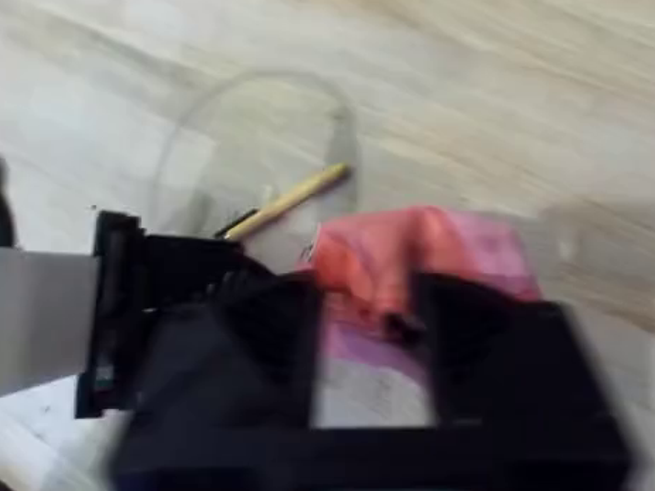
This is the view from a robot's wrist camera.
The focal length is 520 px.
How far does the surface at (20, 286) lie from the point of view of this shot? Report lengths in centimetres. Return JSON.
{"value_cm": 20.5}

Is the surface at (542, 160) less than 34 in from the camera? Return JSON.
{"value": true}

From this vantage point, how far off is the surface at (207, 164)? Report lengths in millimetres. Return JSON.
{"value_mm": 447}

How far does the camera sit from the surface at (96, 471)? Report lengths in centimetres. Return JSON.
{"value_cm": 48.1}

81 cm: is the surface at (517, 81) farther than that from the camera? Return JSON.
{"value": false}

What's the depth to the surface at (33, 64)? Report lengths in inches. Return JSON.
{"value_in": 20.7}

